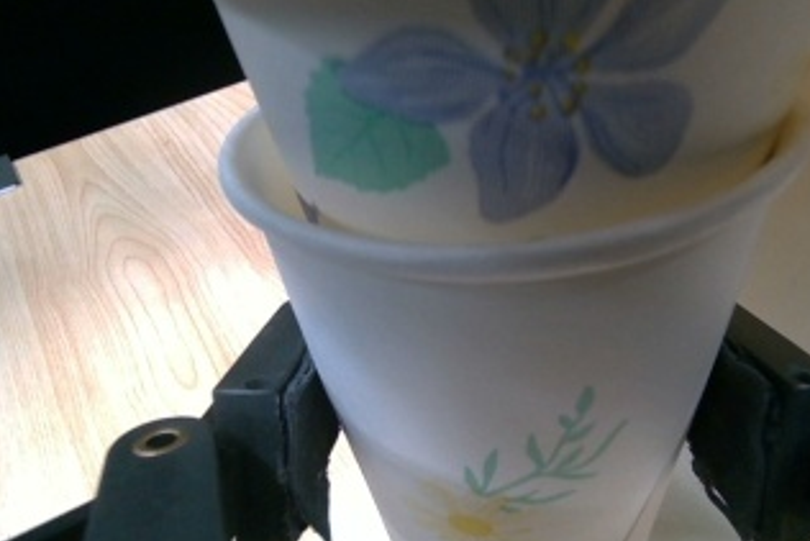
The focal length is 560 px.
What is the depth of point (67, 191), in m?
0.333
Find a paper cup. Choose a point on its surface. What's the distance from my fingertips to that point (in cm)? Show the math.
Where the fingertips would meet: at (502, 316), depth ≈ 11.2 cm
Paper cup: at (498, 108), depth ≈ 4.1 cm
Forward = object depth - fingertip depth = 4.1 - 11.2 = -7.1 cm
Right of the fingertips ≈ -0.6 cm
Down from the fingertips ≈ -2.0 cm
Distance = √(forward² + right² + down²) = √((-7.1)² + (-0.6)² + (-2.0)²) = 7.4 cm
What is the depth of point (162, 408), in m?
0.207
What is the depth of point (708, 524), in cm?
14.8
